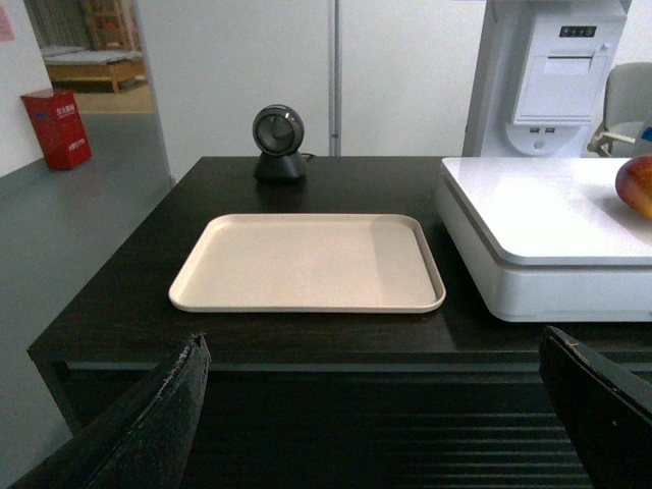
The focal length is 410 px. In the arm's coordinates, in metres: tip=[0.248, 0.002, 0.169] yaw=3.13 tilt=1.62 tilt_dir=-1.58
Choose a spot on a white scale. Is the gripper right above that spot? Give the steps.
White scale: pixel (594, 274)
Going straight down, the gripper lands: below the picture
Error right in the picture: about 0.227 m
Error up in the picture: about 0.236 m
Picture right, in the arm's axes = (cos(yaw), sin(yaw)) = (cos(3.13), sin(3.13)) = (-1.000, 0.012)
Picture up, in the arm's axes = (-sin(yaw), cos(yaw)) = (-0.012, -1.000)
Move = error right * picture right + error up * picture up = 0.227 * (-1.000, 0.012) + 0.236 * (-0.012, -1.000) = (-0.230, -0.233) m
Target = tip + move = (0.248, 0.002) + (-0.230, -0.233) = (0.018, -0.231) m
Length of the move = sqrt((-0.230)^2 + (-0.233)^2) = 0.327 m
Lined up (within 0.02 m)? 0.327 >= 0.02, so no
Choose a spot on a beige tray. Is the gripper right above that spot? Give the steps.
Beige tray: pixel (252, 262)
Going straight down, the gripper lands: below the picture
Error right in the picture: about -0.109 m
Error up in the picture: about 0.374 m
Picture right, in the arm's axes = (cos(yaw), sin(yaw)) = (cos(3.13), sin(3.13)) = (-1.000, 0.012)
Picture up, in the arm's axes = (-sin(yaw), cos(yaw)) = (-0.012, -1.000)
Move = error right * picture right + error up * picture up = -0.109 * (-1.000, 0.012) + 0.374 * (-0.012, -1.000) = (0.105, -0.375) m
Target = tip + move = (0.248, 0.002) + (0.105, -0.375) = (0.353, -0.373) m
Length of the move = sqrt(0.105^2 + (-0.375)^2) = 0.389 m
Lined up (within 0.02 m)? 0.389 >= 0.02, so no
